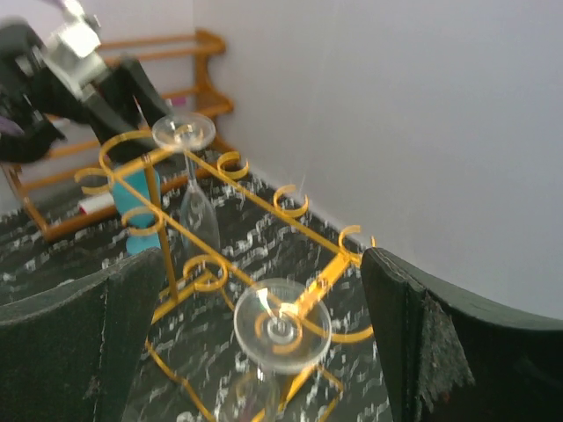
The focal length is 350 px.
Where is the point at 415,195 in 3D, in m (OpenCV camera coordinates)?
(0.264, -0.037, 0.683)

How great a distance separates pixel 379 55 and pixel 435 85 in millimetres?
112

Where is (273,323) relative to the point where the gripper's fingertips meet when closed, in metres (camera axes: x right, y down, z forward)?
(0.002, 0.061, 0.098)

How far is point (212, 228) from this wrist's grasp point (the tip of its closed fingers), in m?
0.372

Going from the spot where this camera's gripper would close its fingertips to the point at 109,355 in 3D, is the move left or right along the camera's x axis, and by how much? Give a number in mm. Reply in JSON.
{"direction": "left", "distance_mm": 41}

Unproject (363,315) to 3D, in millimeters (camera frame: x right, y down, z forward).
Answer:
(152, 188, 644)

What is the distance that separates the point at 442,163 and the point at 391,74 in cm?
18.4

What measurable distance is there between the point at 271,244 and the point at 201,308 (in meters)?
0.209

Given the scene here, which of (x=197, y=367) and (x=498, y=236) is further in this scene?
(x=498, y=236)

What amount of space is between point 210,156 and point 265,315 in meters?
0.768

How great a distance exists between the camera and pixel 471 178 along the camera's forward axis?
0.603m

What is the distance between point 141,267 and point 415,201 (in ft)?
2.131

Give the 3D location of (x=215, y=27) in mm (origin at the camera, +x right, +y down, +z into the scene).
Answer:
(-160, -446, 822)

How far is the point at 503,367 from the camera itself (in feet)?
0.197

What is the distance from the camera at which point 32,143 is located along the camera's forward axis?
1.353 feet

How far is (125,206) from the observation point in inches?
23.31

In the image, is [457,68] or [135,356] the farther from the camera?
[457,68]

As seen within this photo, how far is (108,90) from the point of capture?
0.403 m

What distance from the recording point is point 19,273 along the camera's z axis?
61.3 centimetres

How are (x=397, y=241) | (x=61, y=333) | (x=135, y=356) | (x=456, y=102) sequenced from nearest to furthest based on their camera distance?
(x=61, y=333), (x=135, y=356), (x=456, y=102), (x=397, y=241)

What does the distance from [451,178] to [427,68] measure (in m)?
0.199

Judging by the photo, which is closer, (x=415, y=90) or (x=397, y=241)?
(x=415, y=90)

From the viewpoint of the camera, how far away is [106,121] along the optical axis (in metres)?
0.381

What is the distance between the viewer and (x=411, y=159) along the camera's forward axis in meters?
0.658

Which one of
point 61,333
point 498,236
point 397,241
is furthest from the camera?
point 397,241

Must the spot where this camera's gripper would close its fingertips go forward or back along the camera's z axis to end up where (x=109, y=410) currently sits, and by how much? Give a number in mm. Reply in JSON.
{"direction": "back", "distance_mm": 50}

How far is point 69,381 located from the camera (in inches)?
3.14
